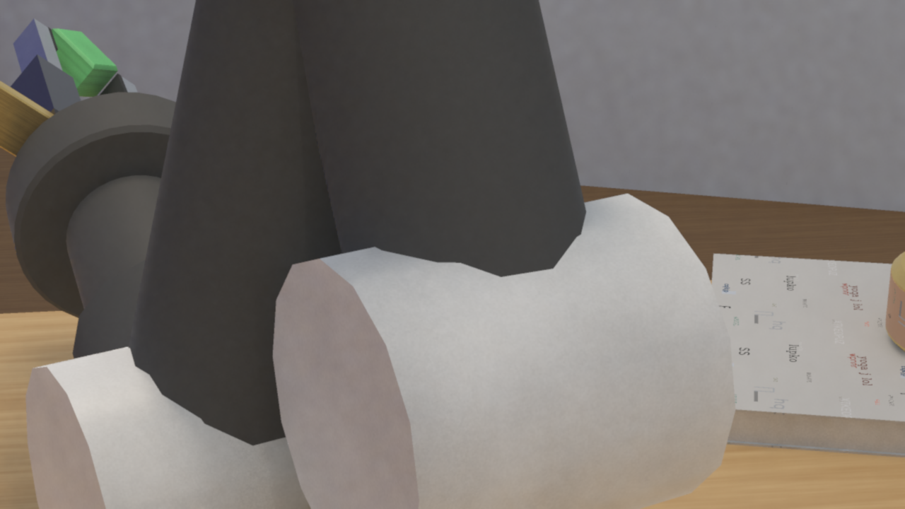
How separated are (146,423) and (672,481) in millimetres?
143

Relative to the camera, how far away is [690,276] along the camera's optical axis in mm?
434

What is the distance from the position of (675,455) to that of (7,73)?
9.228 feet

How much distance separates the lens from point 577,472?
420 millimetres

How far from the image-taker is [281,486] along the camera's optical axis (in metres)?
0.484

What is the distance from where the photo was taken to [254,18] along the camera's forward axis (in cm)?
44.4

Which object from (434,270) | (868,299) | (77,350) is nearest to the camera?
(434,270)

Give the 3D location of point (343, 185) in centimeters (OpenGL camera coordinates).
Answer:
(-2.7, 1.7, -43.5)

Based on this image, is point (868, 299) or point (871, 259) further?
point (871, 259)

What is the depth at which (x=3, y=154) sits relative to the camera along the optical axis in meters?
3.066

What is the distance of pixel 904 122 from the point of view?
2745 millimetres

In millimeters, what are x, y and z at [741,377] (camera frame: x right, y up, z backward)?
(123, -52, -743)

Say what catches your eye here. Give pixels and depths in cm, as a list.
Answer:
- block (83,61): 72.6 cm

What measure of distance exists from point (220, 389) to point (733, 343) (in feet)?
1.156

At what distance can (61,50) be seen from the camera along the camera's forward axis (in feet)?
2.389

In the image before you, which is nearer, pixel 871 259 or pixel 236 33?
pixel 236 33

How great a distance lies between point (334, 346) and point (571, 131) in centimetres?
247.8

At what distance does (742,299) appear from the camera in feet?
2.680
